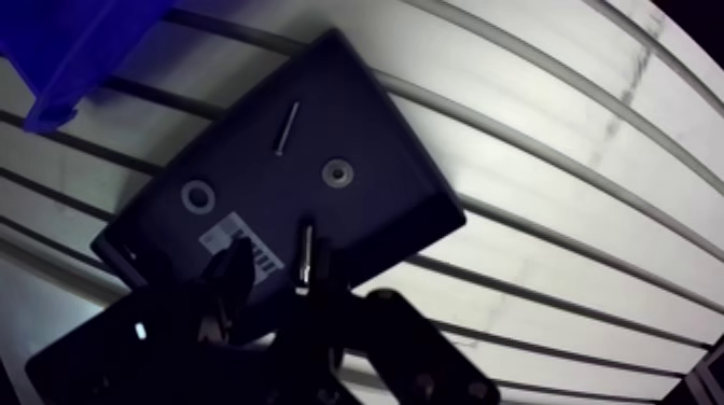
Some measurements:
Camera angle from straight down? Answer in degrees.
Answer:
27 degrees
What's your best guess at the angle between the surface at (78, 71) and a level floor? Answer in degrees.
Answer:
87 degrees
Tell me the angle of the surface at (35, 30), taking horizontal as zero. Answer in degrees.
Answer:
66 degrees
